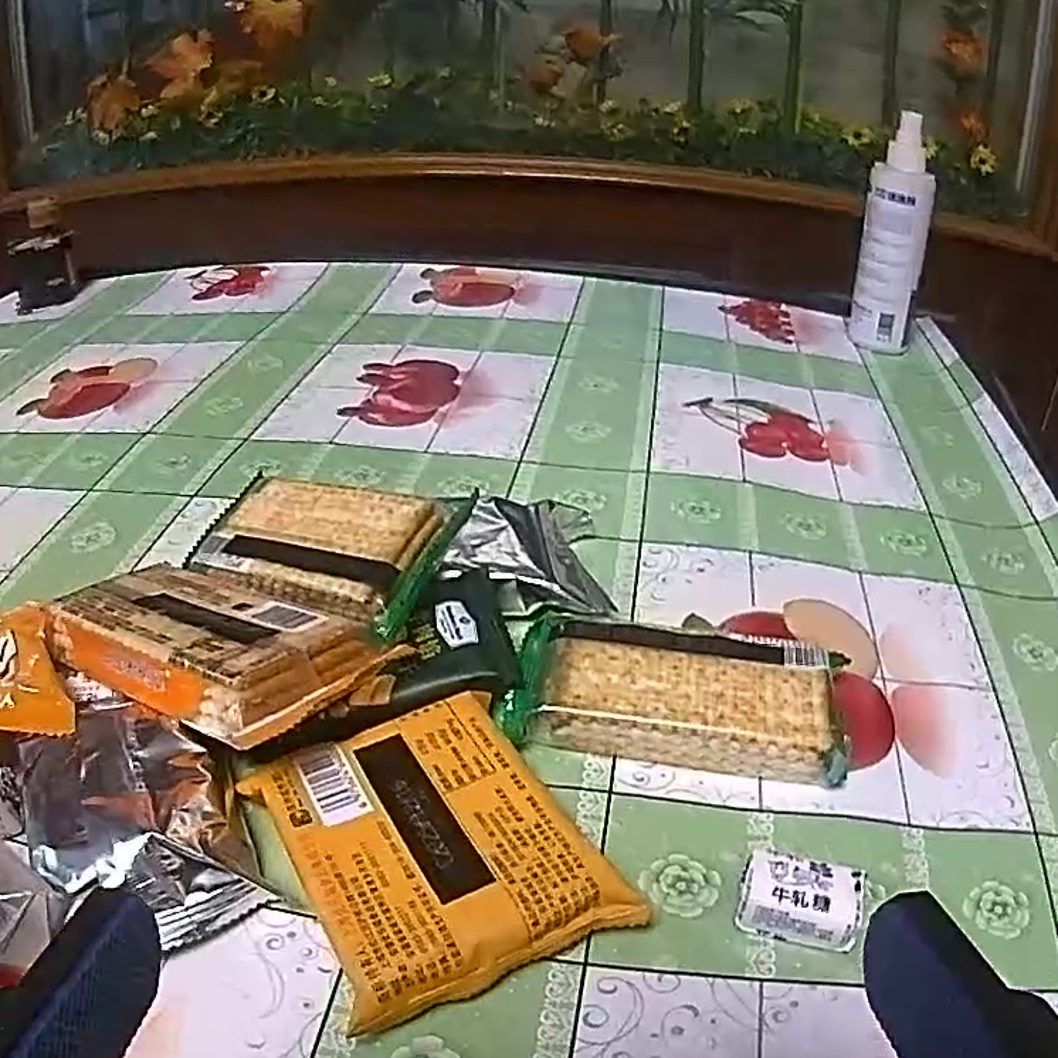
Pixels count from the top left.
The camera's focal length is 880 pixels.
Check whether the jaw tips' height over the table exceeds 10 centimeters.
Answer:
no
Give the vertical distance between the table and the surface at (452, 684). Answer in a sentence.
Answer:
Measured up from the table, the surface at (452, 684) is at 1.7 centimeters.
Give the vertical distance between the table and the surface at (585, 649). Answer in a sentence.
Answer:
The surface at (585, 649) is 1.9 centimeters above the table.
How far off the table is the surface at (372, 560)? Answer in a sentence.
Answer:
Relative to the table, the height of the surface at (372, 560) is 3.8 centimeters.
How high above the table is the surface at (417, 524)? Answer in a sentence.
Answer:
Measured up from the table, the surface at (417, 524) is at 4.2 centimeters.
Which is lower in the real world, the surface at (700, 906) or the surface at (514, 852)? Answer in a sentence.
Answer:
Of the surface at (700, 906) and the surface at (514, 852), the surface at (700, 906) is lower.
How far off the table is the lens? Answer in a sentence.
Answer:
The lens's height over the table is 19.9 centimeters.
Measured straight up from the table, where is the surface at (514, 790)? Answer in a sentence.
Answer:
The surface at (514, 790) is 1.9 centimeters above the table.
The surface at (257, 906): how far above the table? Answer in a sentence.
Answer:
Measured up from the table, the surface at (257, 906) is at 0.0 centimeters.
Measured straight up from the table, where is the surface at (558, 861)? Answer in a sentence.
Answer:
Relative to the table, the height of the surface at (558, 861) is 2.0 centimeters.
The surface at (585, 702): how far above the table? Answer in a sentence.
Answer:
Measured up from the table, the surface at (585, 702) is at 1.7 centimeters.
